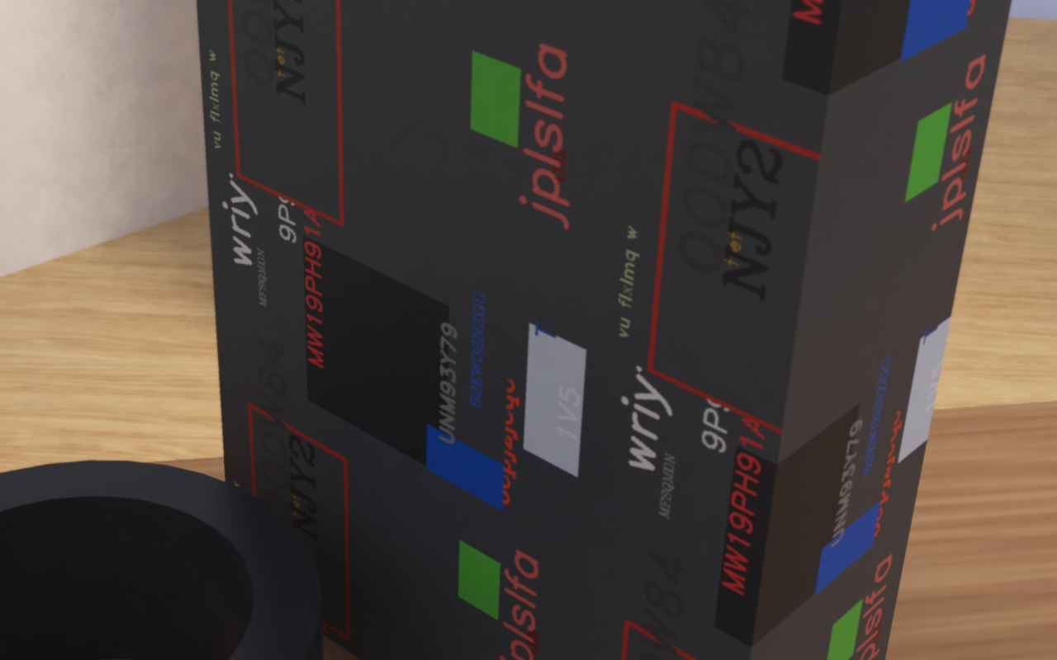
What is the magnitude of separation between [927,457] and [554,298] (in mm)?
211

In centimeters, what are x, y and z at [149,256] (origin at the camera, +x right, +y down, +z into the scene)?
(-77.0, -14.8, 356.3)

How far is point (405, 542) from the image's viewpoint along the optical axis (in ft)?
1.275

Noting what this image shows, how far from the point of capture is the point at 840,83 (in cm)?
27.2

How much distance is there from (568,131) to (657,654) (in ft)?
0.352

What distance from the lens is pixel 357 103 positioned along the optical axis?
34.4 cm

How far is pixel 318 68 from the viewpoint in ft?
1.141

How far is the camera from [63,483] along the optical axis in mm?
396

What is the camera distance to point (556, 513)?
35.1cm

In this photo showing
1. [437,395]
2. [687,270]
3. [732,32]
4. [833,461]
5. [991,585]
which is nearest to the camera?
[732,32]

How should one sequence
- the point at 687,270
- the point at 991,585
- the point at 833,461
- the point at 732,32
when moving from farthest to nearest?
the point at 991,585, the point at 833,461, the point at 687,270, the point at 732,32

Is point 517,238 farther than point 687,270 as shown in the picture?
Yes

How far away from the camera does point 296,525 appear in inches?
16.36

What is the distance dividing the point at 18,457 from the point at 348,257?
2.727 metres

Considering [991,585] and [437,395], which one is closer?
[437,395]

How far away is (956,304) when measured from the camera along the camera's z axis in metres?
3.533

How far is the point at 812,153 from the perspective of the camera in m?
0.276

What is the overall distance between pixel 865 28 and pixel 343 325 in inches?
5.70

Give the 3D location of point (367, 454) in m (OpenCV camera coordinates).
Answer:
(-0.035, 0.027, 0.386)

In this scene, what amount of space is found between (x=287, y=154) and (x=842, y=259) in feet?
0.414

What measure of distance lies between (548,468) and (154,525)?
0.101 metres

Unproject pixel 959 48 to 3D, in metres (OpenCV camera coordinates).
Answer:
(0.074, -0.048, 0.300)
